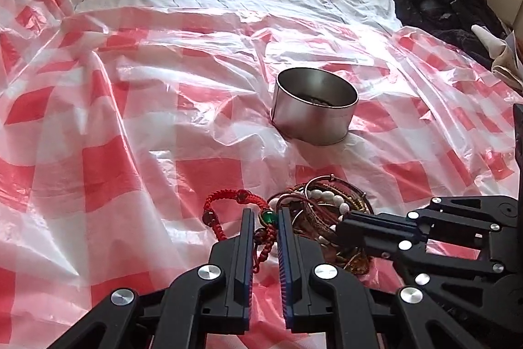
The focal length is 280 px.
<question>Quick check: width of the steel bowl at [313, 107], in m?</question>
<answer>0.090 metres</answer>
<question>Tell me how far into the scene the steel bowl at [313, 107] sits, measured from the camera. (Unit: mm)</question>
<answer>281 millimetres</answer>
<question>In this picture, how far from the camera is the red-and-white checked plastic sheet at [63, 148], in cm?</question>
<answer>20.1 centimetres</answer>
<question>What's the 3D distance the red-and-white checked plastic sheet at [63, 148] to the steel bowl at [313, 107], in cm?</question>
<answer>24.1 centimetres</answer>
